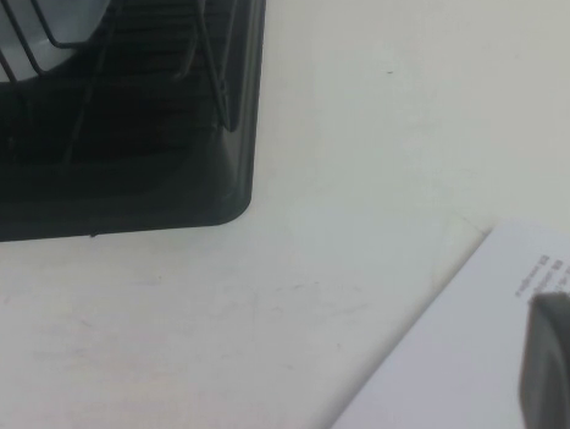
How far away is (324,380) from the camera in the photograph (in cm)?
26.6

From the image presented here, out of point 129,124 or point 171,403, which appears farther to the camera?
point 129,124

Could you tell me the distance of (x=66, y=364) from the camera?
288 millimetres

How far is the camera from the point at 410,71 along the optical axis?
41.5 centimetres

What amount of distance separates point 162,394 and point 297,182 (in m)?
0.126

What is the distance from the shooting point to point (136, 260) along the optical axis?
32.5 centimetres

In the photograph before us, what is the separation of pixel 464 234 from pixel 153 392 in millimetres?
145

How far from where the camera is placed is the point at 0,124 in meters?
0.358

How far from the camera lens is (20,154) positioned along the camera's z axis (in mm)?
339

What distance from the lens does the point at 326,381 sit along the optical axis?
26.6cm

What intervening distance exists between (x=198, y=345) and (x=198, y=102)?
0.127 metres

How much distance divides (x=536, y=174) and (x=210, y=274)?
158 millimetres

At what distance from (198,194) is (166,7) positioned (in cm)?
18.3

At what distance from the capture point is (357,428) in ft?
0.806

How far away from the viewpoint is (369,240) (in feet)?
1.050

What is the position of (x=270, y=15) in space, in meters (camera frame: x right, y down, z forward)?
(-0.009, -0.129, 0.478)

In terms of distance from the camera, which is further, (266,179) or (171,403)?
(266,179)

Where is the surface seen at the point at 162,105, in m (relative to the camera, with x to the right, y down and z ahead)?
(-0.061, -0.054, 0.369)

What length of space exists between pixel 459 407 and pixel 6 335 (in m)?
0.180

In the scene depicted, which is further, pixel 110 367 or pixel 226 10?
pixel 226 10

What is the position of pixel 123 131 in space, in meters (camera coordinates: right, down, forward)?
(-0.077, -0.040, 0.354)
